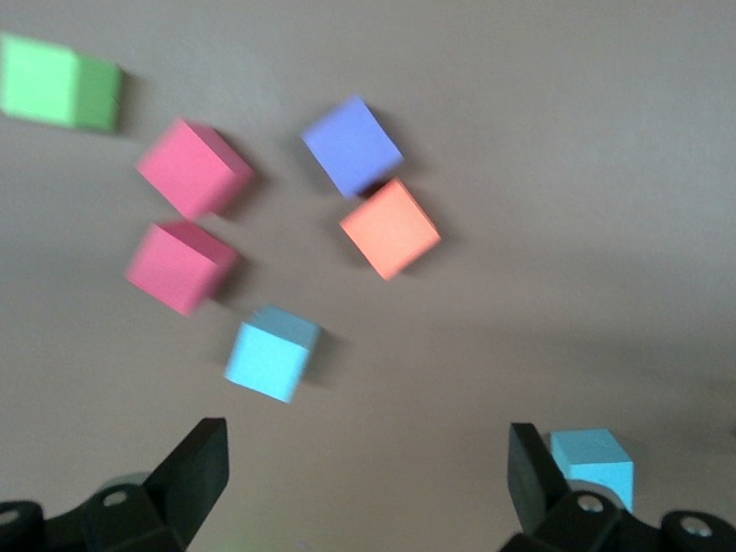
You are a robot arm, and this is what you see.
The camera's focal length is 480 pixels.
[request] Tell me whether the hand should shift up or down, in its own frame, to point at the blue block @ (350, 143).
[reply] up
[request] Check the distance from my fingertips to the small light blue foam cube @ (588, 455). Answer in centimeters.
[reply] 38.4
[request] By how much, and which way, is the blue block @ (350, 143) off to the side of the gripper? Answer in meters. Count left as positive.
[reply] +0.031
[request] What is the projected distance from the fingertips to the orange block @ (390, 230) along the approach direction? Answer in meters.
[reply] 0.255
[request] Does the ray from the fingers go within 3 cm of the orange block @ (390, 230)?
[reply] No.
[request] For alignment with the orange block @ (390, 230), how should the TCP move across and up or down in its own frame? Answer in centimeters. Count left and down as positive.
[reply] -0.3, -7.1
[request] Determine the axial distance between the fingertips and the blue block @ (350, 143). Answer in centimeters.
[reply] 24.7
